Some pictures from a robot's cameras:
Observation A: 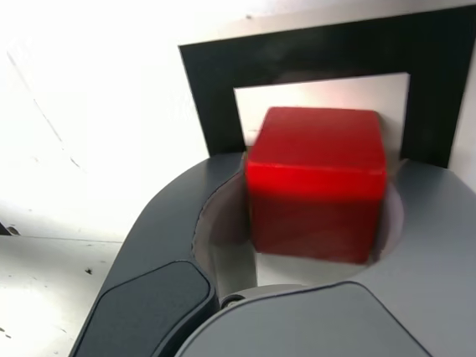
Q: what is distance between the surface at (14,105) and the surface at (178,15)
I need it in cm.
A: 10.1 cm.
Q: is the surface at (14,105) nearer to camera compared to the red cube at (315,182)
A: No.
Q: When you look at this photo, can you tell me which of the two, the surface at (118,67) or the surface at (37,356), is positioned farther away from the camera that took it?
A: The surface at (37,356).
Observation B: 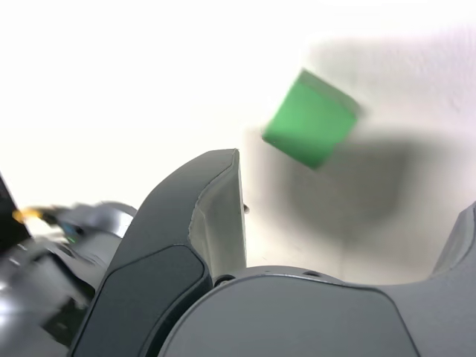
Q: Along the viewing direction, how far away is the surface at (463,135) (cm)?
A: 17.7 cm.
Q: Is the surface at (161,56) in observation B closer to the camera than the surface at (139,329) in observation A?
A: No.
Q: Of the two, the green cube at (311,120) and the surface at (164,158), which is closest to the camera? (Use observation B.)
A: The green cube at (311,120).
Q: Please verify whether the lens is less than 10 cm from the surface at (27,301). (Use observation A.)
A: No.
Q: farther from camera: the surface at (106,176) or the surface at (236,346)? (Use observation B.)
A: The surface at (106,176).
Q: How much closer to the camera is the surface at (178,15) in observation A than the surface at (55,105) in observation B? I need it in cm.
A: 14.9 cm.
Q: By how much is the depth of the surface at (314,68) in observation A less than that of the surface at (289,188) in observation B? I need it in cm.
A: 11.8 cm.
